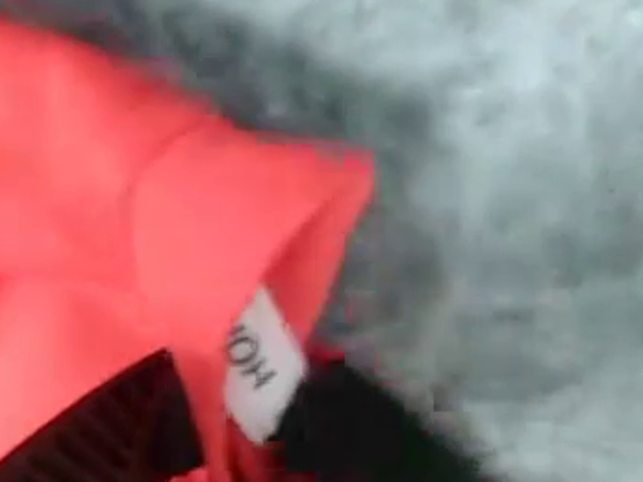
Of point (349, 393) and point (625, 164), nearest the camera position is point (625, 164).
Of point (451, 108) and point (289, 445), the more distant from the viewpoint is point (289, 445).
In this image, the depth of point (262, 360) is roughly 11.2cm.
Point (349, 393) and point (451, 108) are 4.3cm apart.
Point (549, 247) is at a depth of 10.4cm.
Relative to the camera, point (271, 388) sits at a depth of 11.5cm.
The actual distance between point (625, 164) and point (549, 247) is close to 1.4cm.
